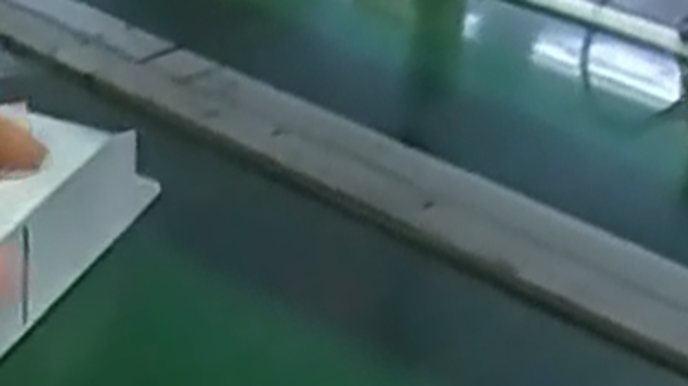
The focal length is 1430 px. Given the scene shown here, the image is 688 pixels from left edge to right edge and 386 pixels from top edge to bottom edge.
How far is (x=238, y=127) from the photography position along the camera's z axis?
0.827 metres

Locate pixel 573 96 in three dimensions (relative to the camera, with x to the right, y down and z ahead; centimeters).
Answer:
(19.7, -8.3, 124.6)

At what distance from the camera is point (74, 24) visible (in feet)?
3.086

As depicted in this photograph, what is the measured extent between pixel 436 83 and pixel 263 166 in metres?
0.474

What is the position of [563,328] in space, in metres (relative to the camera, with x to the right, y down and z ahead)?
(0.105, 0.064, 0.686)

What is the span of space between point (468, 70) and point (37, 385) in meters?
0.701

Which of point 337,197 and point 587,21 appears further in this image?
point 587,21

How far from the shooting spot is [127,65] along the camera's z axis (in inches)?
35.40

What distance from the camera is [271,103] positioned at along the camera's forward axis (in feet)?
2.823

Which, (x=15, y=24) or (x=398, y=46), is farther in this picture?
(x=398, y=46)

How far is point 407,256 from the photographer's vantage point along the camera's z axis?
762mm

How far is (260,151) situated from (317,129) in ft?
0.151

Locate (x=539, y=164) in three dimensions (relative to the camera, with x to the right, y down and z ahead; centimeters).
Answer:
(17.3, -2.5, 127.1)

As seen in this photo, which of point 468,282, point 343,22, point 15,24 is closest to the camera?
point 468,282

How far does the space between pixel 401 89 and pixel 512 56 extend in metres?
0.098

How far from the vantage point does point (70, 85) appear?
0.843 metres

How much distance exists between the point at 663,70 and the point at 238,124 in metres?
0.540

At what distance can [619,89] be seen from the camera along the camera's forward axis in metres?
1.254

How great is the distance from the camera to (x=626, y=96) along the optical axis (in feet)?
4.132

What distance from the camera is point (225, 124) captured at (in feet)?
2.708

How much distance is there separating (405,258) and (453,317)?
7.1 cm

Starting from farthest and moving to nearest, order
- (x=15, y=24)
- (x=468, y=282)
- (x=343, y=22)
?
(x=343, y=22)
(x=15, y=24)
(x=468, y=282)

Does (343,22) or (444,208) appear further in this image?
(343,22)
